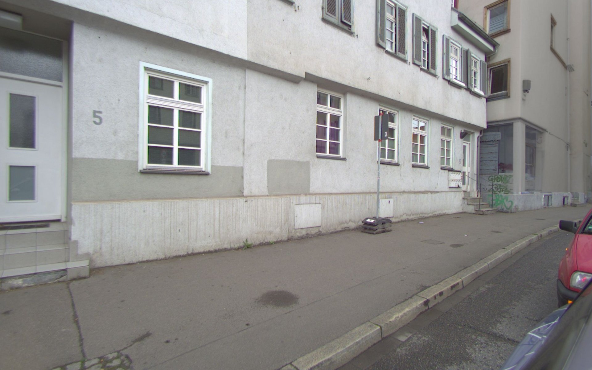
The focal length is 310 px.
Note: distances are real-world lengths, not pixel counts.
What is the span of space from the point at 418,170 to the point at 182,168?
7986 mm

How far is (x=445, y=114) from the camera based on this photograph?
36.7 feet

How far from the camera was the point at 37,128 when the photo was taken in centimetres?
474

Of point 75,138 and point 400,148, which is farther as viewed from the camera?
point 400,148

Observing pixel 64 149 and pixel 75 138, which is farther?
pixel 64 149

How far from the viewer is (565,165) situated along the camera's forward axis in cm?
1608

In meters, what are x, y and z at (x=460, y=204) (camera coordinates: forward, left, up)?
(12.37, -6.80, -0.91)

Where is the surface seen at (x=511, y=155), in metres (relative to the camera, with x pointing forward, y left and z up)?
(13.36, -9.55, 1.11)

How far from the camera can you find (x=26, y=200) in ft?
15.4

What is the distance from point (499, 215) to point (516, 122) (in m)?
4.47

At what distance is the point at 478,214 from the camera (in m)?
11.6

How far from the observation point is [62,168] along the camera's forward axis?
495 centimetres

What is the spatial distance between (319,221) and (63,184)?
4.95 m

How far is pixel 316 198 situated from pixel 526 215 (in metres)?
9.68

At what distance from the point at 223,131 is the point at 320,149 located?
2.97 metres

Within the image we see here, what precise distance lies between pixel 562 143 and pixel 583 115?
2882 millimetres

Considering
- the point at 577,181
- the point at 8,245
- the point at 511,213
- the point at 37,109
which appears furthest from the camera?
the point at 577,181

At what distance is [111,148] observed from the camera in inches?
182

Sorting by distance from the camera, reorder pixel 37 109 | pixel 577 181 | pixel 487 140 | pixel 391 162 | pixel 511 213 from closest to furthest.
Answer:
1. pixel 37 109
2. pixel 391 162
3. pixel 511 213
4. pixel 487 140
5. pixel 577 181

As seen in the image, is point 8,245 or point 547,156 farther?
point 547,156

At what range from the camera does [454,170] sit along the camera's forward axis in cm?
1199

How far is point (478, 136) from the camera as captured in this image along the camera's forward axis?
13.5 meters

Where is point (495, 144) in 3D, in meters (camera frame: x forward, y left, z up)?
(13.97, -9.28, 1.62)
